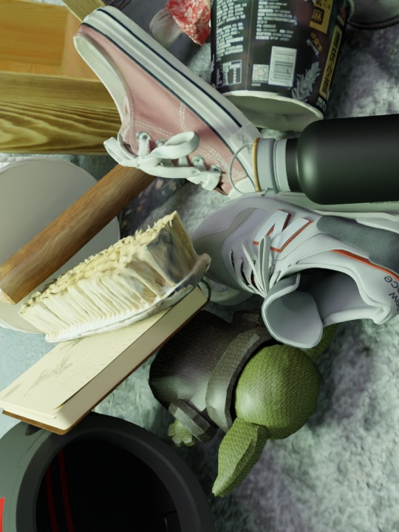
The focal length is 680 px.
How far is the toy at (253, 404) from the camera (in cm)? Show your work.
Edges: (148, 384), (319, 384)
Actual size: about 14.2 cm
Size in pixels = 319 - 148 = 171 px
Distance = focal length * actual size / size in pixels = 680 * 14.2 / 171 = 56.5 cm
